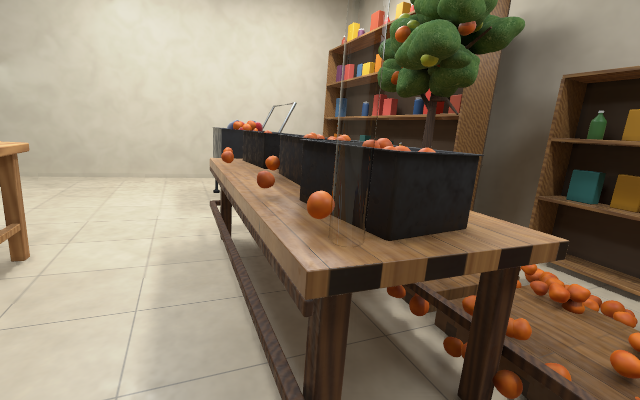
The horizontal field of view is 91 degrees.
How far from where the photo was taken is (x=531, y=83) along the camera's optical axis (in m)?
3.350

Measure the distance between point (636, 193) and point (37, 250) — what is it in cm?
449.0

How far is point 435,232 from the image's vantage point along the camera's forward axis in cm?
101.4

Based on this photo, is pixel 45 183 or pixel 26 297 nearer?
pixel 26 297

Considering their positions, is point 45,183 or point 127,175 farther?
point 127,175

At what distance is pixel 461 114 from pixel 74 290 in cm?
347.1

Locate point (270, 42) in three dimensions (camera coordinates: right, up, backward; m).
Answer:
(-0.931, 2.964, -5.961)

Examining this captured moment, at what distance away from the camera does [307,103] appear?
650.6 cm

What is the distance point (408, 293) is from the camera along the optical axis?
1982 mm

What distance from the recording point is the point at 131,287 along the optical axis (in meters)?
1.942

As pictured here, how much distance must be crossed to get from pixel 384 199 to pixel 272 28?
19.827 feet

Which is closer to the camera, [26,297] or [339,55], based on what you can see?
[26,297]

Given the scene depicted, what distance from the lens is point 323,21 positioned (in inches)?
246.73

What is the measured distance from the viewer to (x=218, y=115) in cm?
588.1

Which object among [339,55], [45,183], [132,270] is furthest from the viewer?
[339,55]

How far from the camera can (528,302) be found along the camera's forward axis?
1834 mm

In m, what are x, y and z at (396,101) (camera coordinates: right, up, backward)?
(1.098, 1.414, -4.548)

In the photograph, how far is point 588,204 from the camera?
2.592m

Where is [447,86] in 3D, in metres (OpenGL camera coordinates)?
(0.969, 0.863, -2.408)

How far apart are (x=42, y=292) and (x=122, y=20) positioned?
4.890 m

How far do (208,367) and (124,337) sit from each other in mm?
476

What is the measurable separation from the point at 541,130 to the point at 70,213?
16.238 ft

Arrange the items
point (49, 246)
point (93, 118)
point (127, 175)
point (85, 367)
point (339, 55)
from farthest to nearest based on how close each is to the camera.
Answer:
point (339, 55) > point (127, 175) > point (93, 118) > point (49, 246) > point (85, 367)
